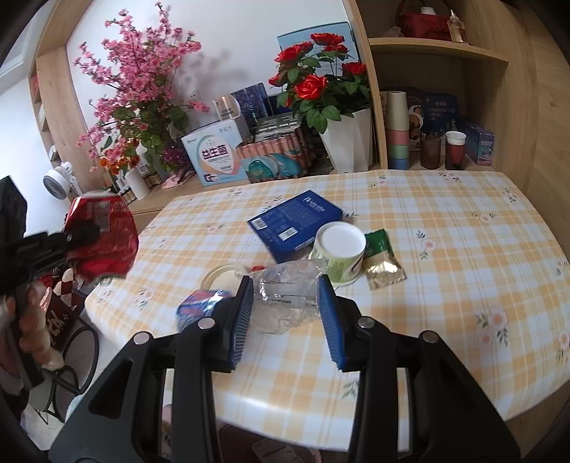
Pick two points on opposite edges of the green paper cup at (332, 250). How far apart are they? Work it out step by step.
Actual span: about 7.1 cm
Edges: (313, 245), (362, 260)
Span in pixels = sqrt((362 - 313)^2 + (260 - 245)^2) = 51 px
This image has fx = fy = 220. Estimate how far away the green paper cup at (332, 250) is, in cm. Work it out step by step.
Depth = focal length * actual span / span in pixels = 220 * 7.1 / 51 = 30.6 cm
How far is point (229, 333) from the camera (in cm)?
7.3
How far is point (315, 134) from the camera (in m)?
0.749
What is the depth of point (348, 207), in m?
0.455
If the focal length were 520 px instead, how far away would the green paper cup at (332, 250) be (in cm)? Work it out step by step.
Depth = focal length * actual span / span in pixels = 520 * 7.1 / 51 = 72.4 cm
